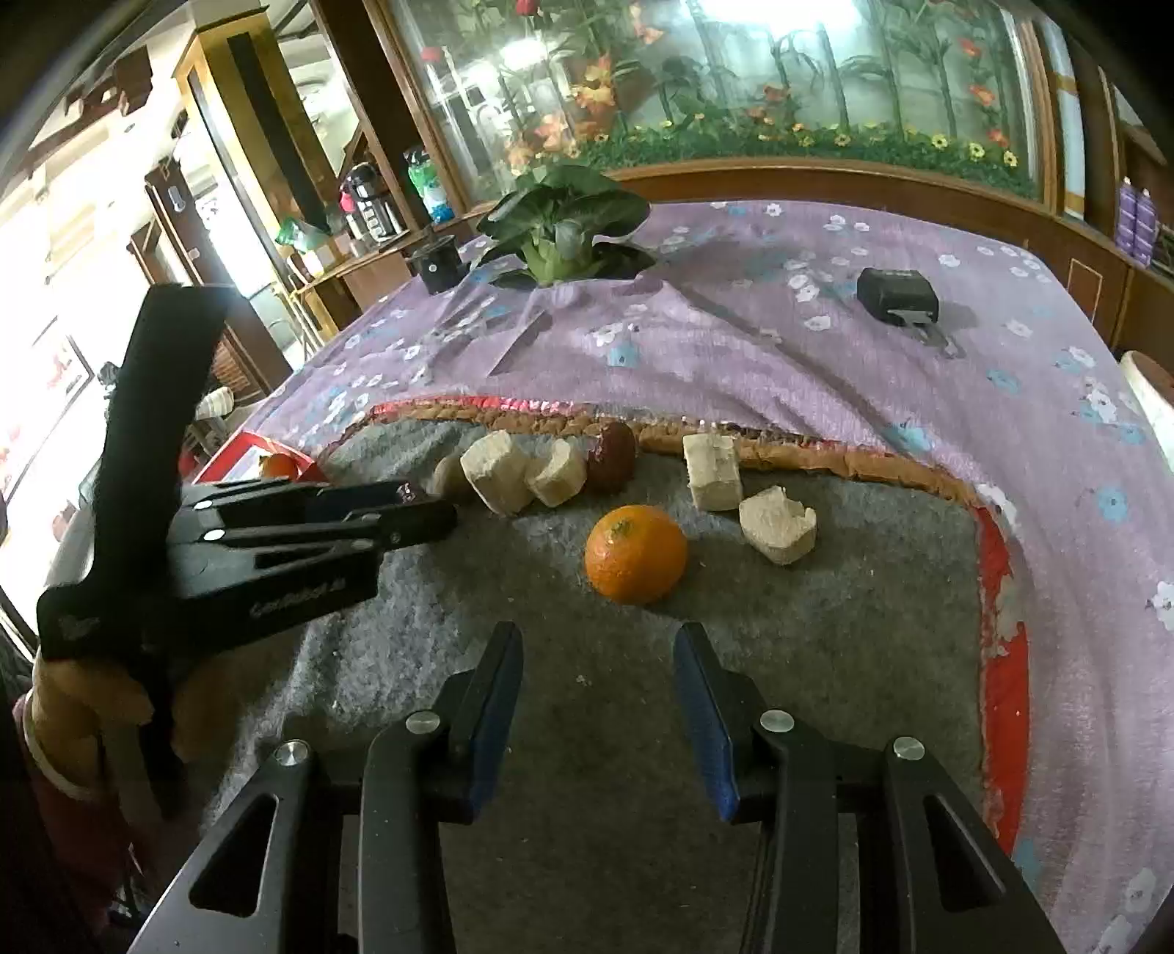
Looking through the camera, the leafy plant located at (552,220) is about 31.2 centimeters away.
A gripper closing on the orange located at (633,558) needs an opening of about 3.2 centimeters.
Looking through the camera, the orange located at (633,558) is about 13.6 centimeters away.
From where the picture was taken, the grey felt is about 10.4 centimeters away.
